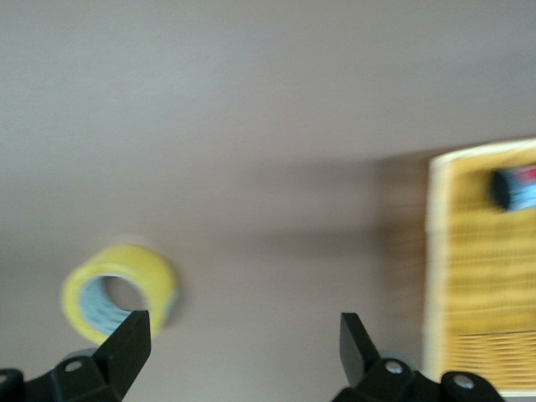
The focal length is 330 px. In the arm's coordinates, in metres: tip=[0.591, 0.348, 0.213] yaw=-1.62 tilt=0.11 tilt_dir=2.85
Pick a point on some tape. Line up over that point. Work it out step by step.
Tape: at (90, 310)
Spot straight below the gripper: (263, 211)
Error right in the image ≈ -0.196 m
Error up in the image ≈ -0.100 m
Image right, in the arm's axes = (cos(yaw), sin(yaw)) = (cos(-1.62), sin(-1.62)) = (-0.049, -0.999)
Image up, in the arm's axes = (-sin(yaw), cos(yaw)) = (0.999, -0.049)
Move = error right · image right + error up · image up = -0.196 · (-0.049, -0.999) + (-0.100) · (0.999, -0.049) = (-0.090, 0.201) m
Goal = tip + move = (0.591, 0.348) + (-0.090, 0.201) = (0.501, 0.549) m
Distance to move = √((-0.090)² + 0.201²) = 0.220 m
Lined up before the move (within 0.02 m)? 0.220 ≥ 0.02, so no
